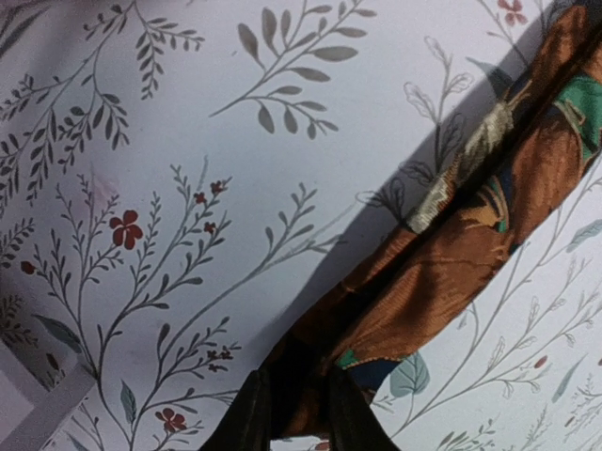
sideways alignment to the fabric near x=379, y=315: Right by 1.0 inches
hand-cam up/down offset from the gripper axis to the fabric near x=379, y=315: Up by 0.8 inches
the fabric near x=379, y=315 distance to camera: 3.7 inches
